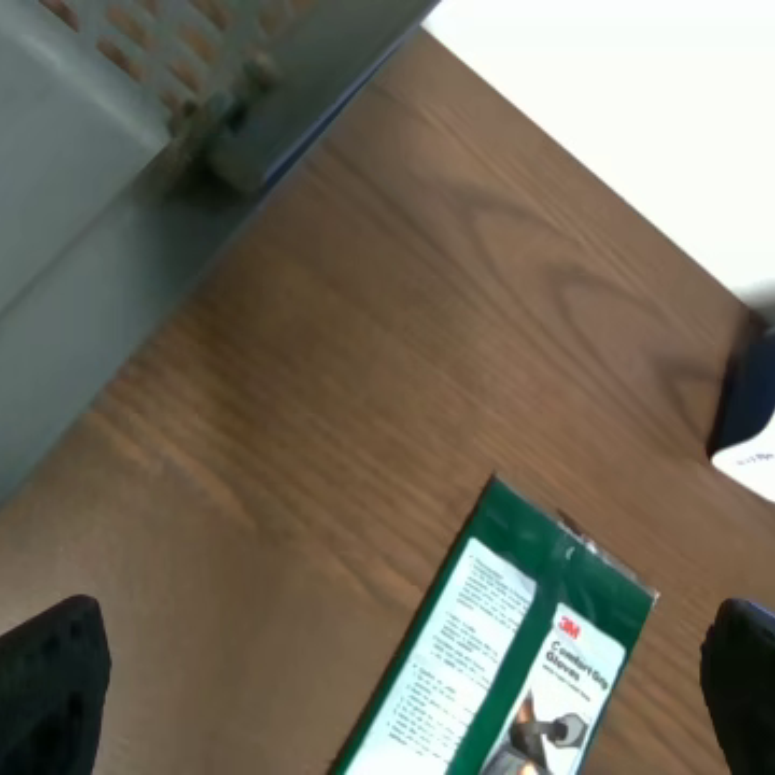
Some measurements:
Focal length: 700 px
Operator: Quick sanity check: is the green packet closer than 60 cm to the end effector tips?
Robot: yes
